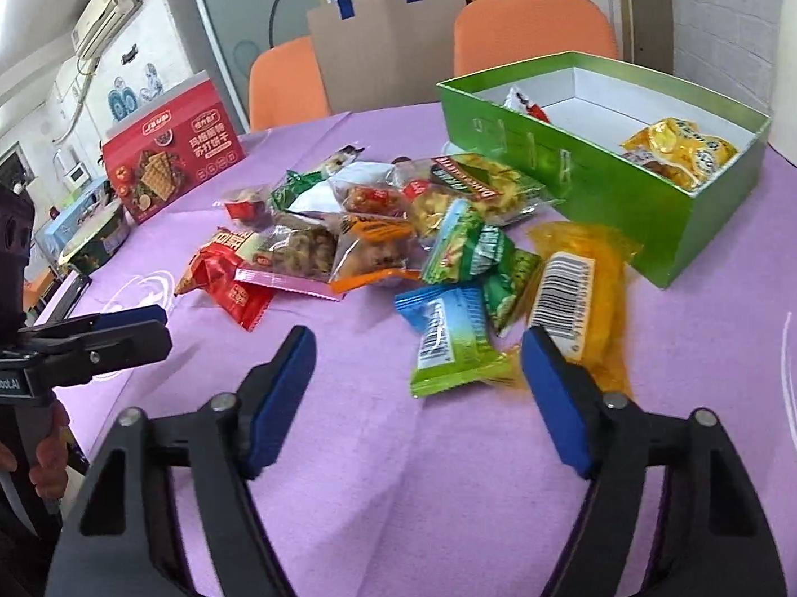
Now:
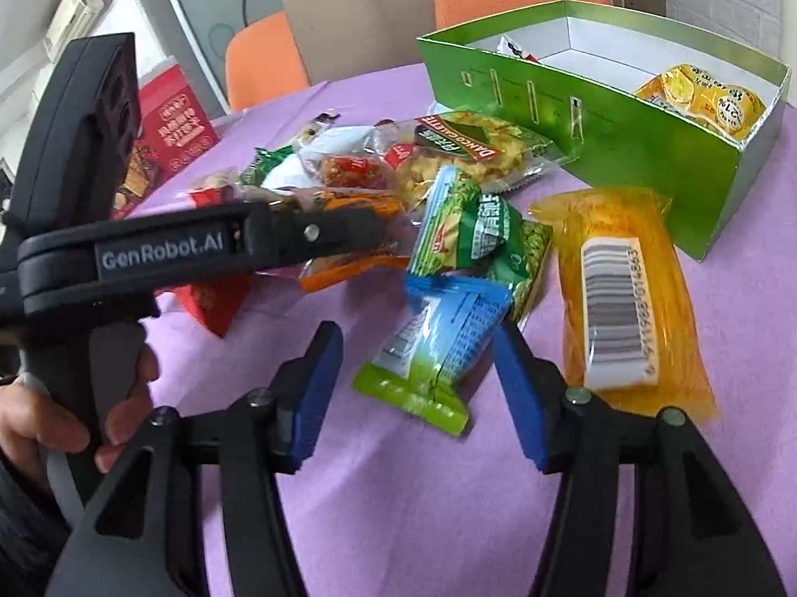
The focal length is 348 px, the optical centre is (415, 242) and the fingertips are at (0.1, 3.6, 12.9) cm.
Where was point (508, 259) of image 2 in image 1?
[499, 277]
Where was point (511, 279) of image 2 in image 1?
[500, 293]
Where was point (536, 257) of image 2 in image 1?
[522, 279]
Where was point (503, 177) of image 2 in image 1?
[500, 214]
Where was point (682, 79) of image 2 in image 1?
[667, 132]
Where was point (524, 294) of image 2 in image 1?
[509, 307]
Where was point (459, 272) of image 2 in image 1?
[459, 284]
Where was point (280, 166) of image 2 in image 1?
[311, 190]
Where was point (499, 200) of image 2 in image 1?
[498, 231]
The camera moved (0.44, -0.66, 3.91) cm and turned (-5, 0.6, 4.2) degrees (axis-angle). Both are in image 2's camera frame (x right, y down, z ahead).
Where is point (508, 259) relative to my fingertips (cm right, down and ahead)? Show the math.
Match in image 1: (499, 277)
Lens distortion: too large to triangulate
Depth ≈ 13.9 cm
Right of the camera = (x − centre x) × depth / focal length = (508 − 415) × 13.9 / 348 = 3.7 cm
Down from the camera = (y − centre y) × depth / focal length = (259 − 242) × 13.9 / 348 = 0.7 cm
From the fingertips = (right, down, depth) − fingertips = (3.7, 0.7, 13.9) − (0.1, 3.6, 12.9) = (3.6, -2.9, 1.0) cm
Between the fingers? no
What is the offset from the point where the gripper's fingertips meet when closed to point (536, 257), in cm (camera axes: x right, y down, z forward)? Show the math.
Match in image 1: (522, 279)
Lens distortion: small
Corrected for the turn = (522, 279) rotated by (5, -0.6, -4.2) degrees = (519, 241)
Parallax in x = 519 − 536 = -17 px
Pixels from centre = 519 − 415 = 104 px
Depth = (focal length × move right − pixels from centre × move ahead) / parallax = (348 × 0.44 − 104 × 3.91) / (-17) = (153.12 − 406.64) / (-17) = -253.52 / (-17) = 14.9 cm
Right of the camera ≈ 5.4 cm
Down from the camera ≈ 0.7 cm
From the fingertips = (right, down, depth) − fingertips = (5.4, 0.7, 14.9) − (0.1, 3.6, 12.9) = (5.3, -2.9, 2.0) cm
Between the fingers? no
